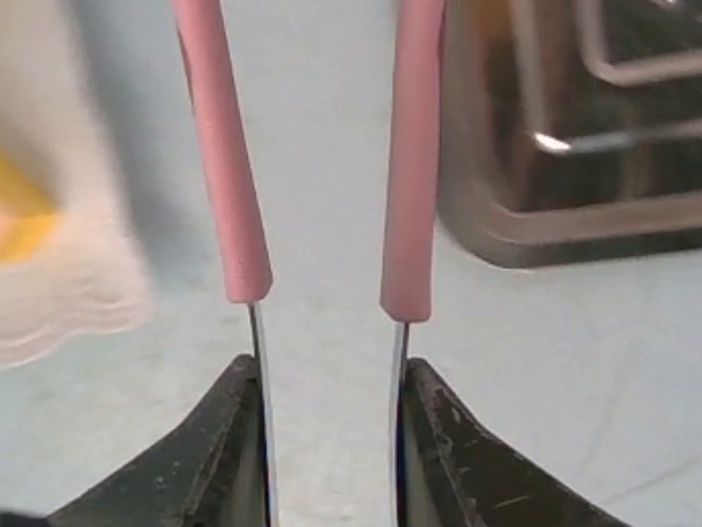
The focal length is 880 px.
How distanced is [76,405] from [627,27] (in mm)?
275

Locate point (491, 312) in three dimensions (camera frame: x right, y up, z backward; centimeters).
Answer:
(5.3, -1.9, -33.6)

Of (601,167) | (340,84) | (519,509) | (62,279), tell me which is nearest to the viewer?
(519,509)

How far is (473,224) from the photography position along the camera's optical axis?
0.33 metres

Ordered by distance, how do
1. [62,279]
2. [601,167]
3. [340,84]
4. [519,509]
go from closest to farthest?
[519,509], [601,167], [340,84], [62,279]

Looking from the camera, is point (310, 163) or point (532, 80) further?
point (310, 163)

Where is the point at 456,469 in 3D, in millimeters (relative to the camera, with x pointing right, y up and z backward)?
(11, -22, -93)

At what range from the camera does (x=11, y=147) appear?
37.6cm

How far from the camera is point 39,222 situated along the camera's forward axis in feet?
1.19

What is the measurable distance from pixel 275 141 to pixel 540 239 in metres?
0.11

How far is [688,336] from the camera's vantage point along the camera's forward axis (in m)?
0.32

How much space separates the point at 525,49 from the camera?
322 mm

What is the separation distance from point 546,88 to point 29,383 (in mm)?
256

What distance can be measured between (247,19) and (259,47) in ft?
0.04

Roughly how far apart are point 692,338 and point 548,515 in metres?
0.26

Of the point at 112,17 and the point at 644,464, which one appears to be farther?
the point at 112,17

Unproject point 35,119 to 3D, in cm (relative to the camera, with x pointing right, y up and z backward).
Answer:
(-13.5, 6.2, -37.1)

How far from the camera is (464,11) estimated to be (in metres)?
0.33

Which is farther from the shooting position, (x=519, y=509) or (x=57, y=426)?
(x=57, y=426)

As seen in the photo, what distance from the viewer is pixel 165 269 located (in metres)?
0.37

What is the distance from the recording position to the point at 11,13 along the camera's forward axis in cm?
36.8

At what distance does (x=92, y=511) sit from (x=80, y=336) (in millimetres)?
314

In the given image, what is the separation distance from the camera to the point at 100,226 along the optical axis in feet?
1.18
